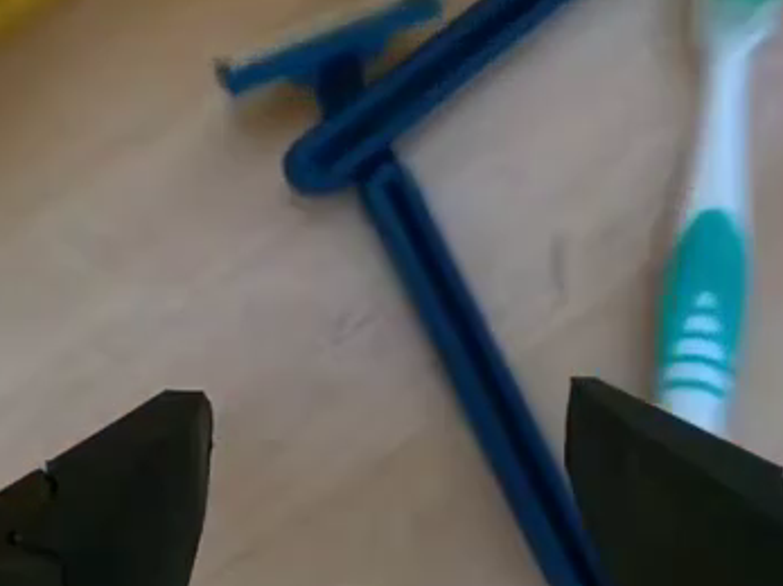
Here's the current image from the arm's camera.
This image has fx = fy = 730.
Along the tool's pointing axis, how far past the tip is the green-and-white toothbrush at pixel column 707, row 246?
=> 0.031 m.
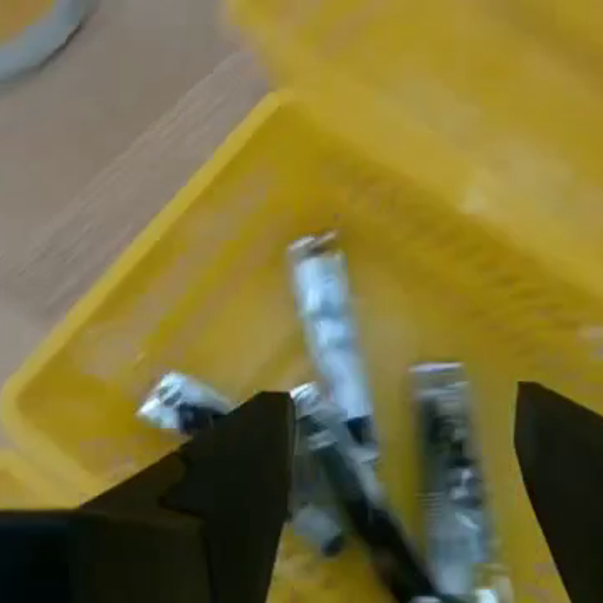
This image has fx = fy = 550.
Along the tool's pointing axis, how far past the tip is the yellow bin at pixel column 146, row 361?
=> 0.049 m.
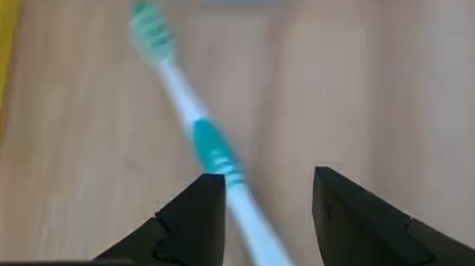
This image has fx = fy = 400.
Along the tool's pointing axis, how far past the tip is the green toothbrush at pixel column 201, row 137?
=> 0.071 m.
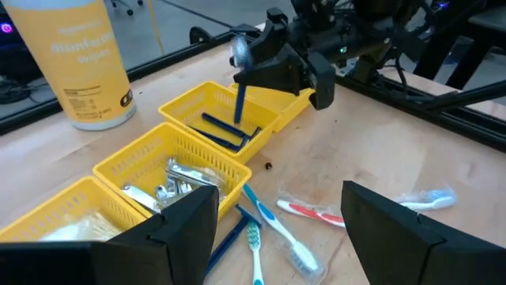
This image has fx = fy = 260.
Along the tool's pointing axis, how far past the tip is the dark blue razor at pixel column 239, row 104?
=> 0.235 m.
